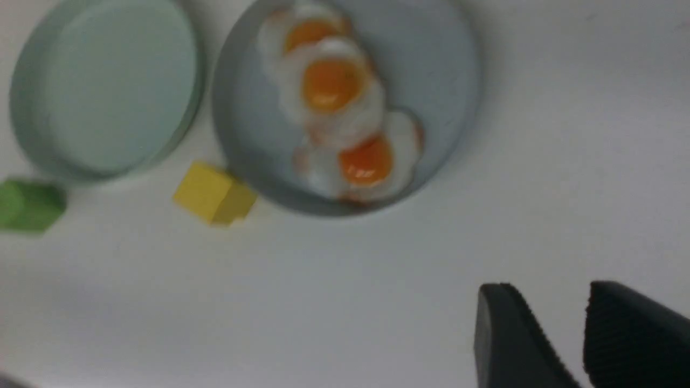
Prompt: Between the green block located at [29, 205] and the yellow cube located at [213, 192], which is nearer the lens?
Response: yellow cube

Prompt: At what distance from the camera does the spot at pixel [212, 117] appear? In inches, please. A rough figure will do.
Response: 14

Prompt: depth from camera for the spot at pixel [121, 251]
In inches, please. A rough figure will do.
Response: 15

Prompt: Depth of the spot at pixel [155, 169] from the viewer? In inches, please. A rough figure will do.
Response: 15

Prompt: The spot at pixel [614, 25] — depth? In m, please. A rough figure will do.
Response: 0.30

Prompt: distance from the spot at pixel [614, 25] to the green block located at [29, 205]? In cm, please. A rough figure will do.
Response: 43

